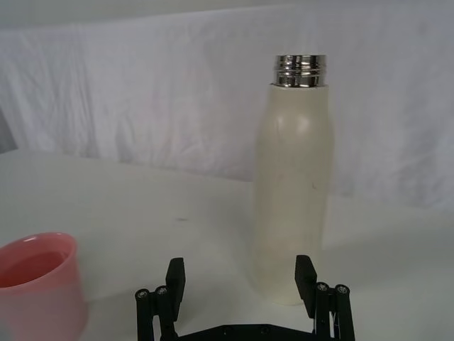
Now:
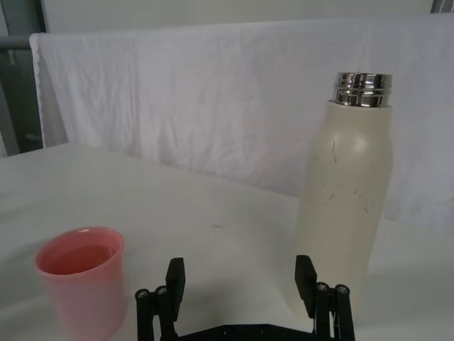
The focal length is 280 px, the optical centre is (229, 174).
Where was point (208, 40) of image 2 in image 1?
[157, 32]
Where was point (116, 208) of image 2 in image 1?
[74, 212]
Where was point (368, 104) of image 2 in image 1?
[306, 85]
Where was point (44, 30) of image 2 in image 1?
out of view
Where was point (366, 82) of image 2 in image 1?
[302, 63]
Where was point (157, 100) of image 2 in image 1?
[109, 97]
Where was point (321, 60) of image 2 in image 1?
[271, 46]
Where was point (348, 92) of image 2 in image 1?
[287, 74]
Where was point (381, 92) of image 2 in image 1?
[317, 72]
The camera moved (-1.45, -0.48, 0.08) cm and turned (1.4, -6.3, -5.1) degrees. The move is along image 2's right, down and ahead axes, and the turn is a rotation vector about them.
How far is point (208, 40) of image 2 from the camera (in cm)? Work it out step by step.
Same point in image 1: (157, 32)
Lens distortion: small
Corrected for the turn = (157, 32) rotated by (-1.4, 6.3, 5.1) degrees = (202, 39)
Shift in x = 202 − 208 = -6 px, too small to triangulate
Estimated depth ≈ 58.7 cm
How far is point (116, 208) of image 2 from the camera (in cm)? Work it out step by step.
Same point in image 1: (74, 212)
Lens distortion: small
Corrected for the turn = (74, 212) rotated by (-1.4, 6.3, 5.1) degrees = (109, 205)
Shift in x = 109 − 116 = -7 px, too small to triangulate
Estimated depth ≈ 47.3 cm
